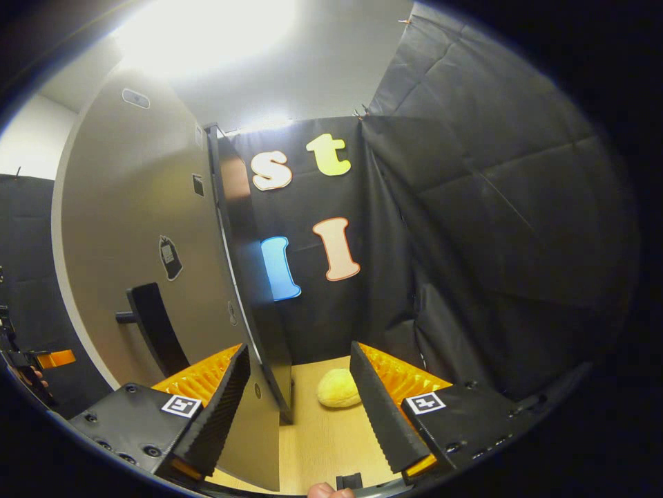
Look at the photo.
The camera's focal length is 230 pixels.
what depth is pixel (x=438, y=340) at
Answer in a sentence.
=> In camera coordinates, pixel (x=438, y=340) has a depth of 782 mm.
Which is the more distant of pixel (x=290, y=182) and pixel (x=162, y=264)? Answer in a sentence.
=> Of pixel (x=290, y=182) and pixel (x=162, y=264), the more distant from the viewpoint is pixel (x=290, y=182).
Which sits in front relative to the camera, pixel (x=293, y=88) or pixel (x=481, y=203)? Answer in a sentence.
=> Of pixel (x=481, y=203) and pixel (x=293, y=88), the one nearer the lens is pixel (x=481, y=203).
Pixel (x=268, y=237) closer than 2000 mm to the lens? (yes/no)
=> Yes.
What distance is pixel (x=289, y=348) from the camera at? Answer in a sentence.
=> Pixel (x=289, y=348) is at a depth of 880 mm.
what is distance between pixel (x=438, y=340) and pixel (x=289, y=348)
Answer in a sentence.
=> The 3D distance between pixel (x=438, y=340) and pixel (x=289, y=348) comes to 650 mm.
